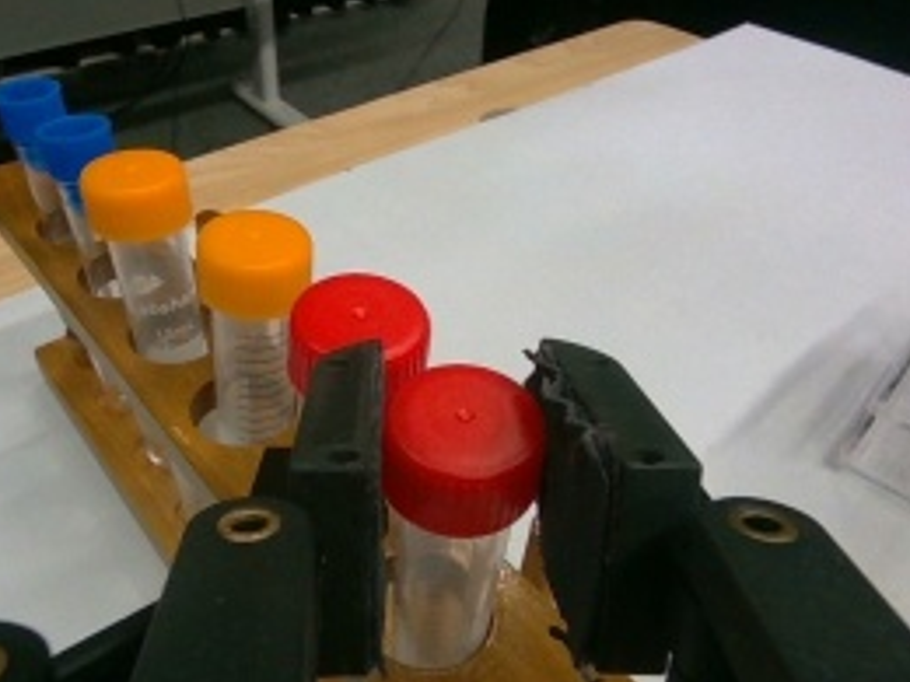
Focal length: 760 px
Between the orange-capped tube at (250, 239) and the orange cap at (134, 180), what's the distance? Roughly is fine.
Just about 32 mm.
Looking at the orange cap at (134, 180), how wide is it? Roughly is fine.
Around 20 mm across.
